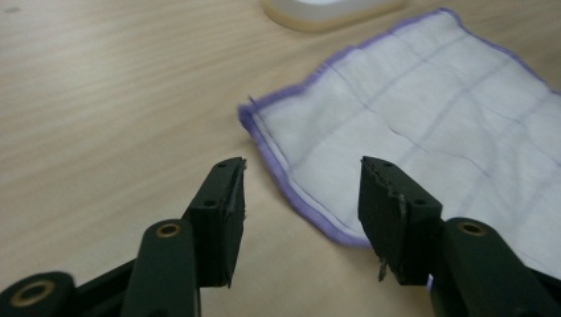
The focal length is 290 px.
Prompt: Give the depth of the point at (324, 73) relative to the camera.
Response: approx. 215 mm

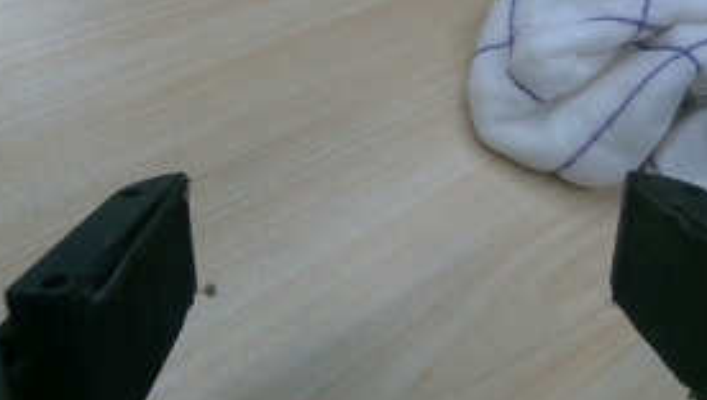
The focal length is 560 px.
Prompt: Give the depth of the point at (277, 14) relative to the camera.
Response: approx. 205 mm

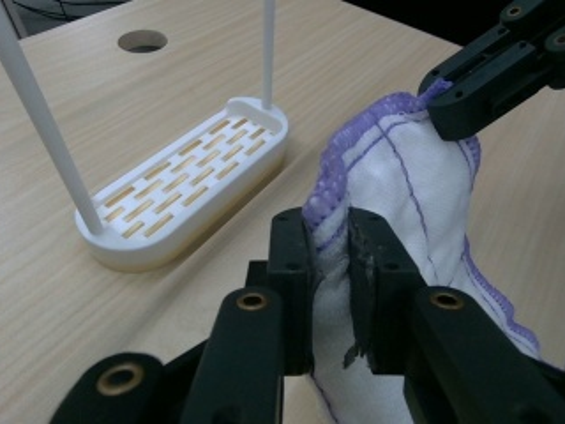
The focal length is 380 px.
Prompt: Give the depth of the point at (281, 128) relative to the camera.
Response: approx. 287 mm

